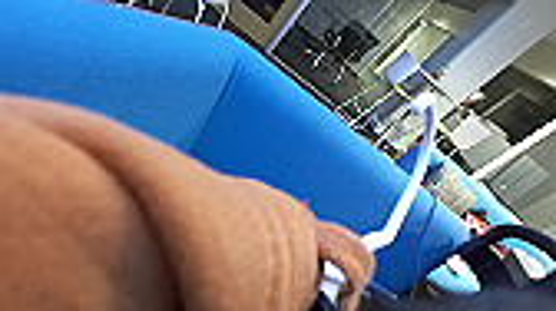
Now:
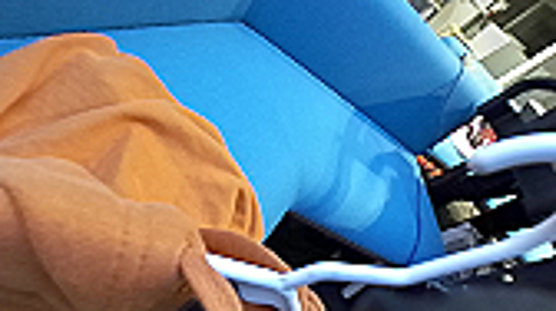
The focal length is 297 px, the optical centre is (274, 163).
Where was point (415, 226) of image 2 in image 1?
out of view
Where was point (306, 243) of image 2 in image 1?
out of view
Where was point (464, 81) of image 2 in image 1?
[439, 215]
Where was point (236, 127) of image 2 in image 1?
out of view
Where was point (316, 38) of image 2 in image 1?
[267, 178]
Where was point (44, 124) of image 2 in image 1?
out of view
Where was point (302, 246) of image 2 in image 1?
out of view
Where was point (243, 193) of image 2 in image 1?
out of view
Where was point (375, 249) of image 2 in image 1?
out of view
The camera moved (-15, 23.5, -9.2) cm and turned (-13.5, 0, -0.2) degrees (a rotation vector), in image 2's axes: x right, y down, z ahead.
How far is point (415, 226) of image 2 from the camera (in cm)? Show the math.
In image 1: out of view, so can't triangulate
Estimated depth ≈ 91.7 cm
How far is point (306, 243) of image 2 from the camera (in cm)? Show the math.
In image 1: out of view, so can't triangulate
Estimated depth ≈ 124.3 cm
